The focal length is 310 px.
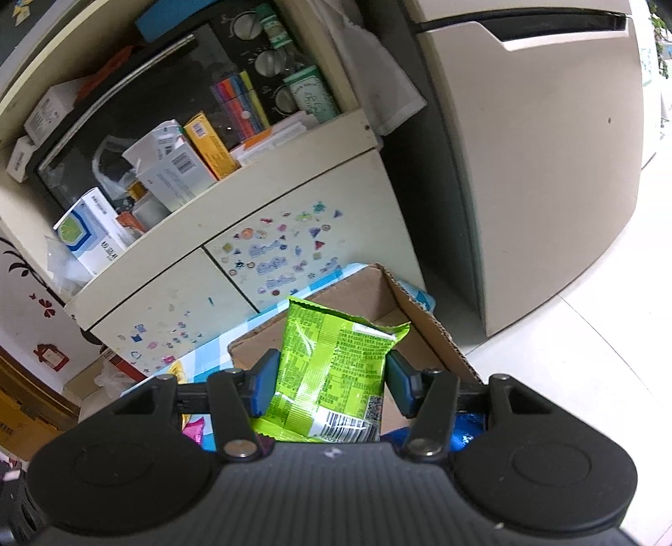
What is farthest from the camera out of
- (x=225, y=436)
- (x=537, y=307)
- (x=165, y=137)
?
(x=537, y=307)

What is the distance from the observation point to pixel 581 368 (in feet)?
1.457

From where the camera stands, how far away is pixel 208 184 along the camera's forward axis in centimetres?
36.3

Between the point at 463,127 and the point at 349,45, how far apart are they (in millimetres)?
180

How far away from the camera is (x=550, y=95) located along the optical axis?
0.278m

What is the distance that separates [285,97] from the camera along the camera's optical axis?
383mm

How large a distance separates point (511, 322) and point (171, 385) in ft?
2.065

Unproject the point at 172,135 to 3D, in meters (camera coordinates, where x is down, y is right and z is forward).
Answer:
(-0.163, -0.176, 0.286)

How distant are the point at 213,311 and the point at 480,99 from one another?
464mm

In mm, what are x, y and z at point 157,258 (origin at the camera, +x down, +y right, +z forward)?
(-34, -241, 383)

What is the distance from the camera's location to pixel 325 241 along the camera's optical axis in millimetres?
446

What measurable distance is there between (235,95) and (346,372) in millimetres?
401

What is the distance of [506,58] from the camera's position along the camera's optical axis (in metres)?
0.243

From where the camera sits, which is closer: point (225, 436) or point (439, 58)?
point (225, 436)

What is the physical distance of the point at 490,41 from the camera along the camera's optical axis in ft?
0.756

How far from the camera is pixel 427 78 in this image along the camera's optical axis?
1.004 ft

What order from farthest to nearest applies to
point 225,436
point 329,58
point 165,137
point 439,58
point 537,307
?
point 537,307, point 329,58, point 165,137, point 439,58, point 225,436

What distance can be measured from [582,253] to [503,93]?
434 millimetres

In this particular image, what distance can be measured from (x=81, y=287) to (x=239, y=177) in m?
0.328

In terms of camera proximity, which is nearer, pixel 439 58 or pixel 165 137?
pixel 439 58

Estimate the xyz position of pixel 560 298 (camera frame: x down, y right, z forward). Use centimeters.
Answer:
(3.4, 49.7, 55.3)

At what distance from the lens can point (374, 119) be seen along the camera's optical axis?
38.6cm

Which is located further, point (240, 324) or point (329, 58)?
point (240, 324)
